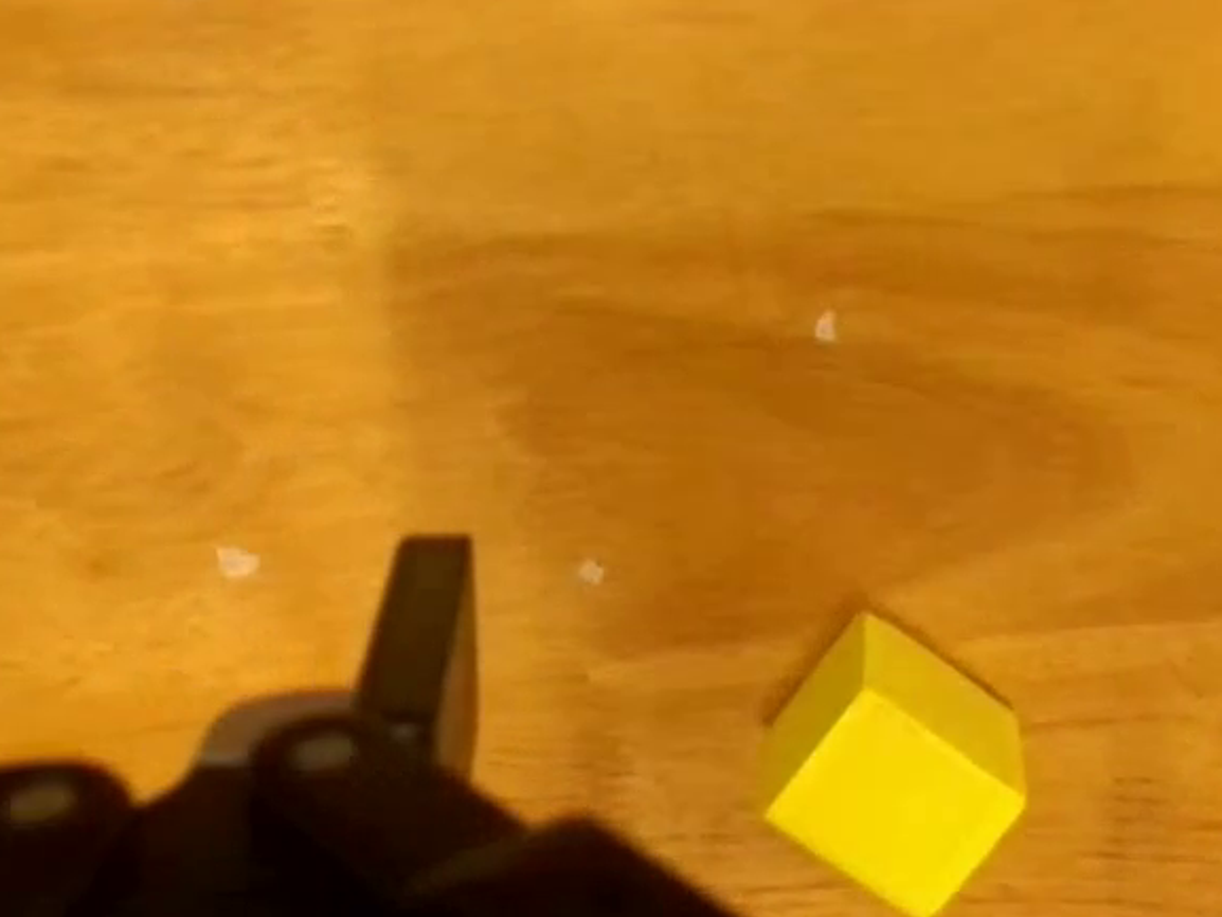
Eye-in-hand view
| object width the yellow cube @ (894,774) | 4 centimeters |
